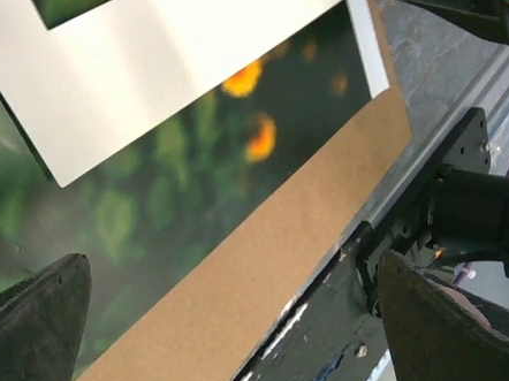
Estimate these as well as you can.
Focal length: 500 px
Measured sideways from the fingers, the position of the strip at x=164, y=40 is 29 mm left.
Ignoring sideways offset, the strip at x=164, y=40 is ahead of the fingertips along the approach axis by 105 mm.
